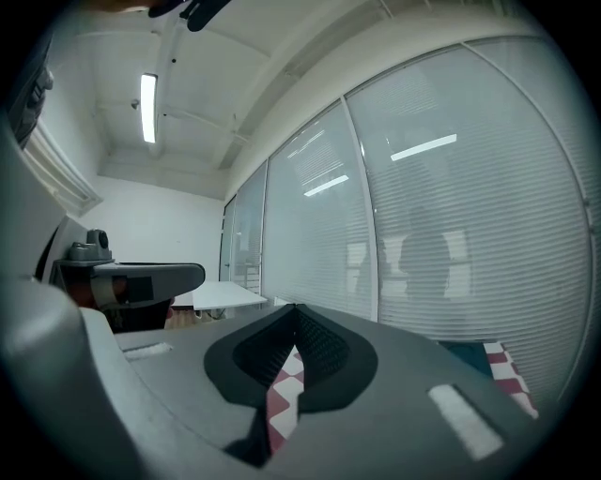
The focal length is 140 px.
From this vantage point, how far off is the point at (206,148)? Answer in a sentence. It's about 2.35 m away.
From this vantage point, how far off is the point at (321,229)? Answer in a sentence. It's about 0.85 m away.
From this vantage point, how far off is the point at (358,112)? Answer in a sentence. It's about 0.71 m away.
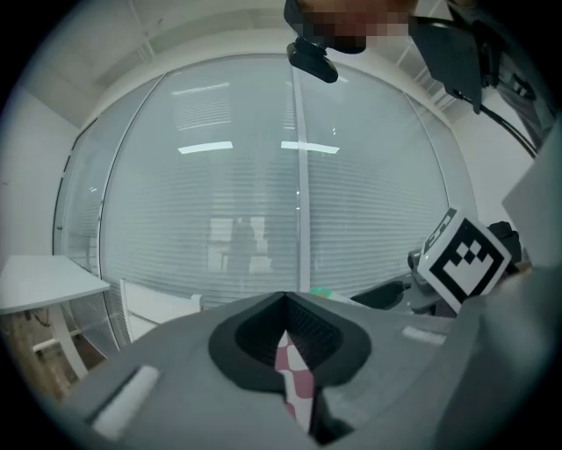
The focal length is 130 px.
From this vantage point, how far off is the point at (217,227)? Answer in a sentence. It's about 0.41 m away.
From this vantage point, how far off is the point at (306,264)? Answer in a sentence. It's about 0.40 m away.
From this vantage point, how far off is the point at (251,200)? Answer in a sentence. It's about 0.42 m away.
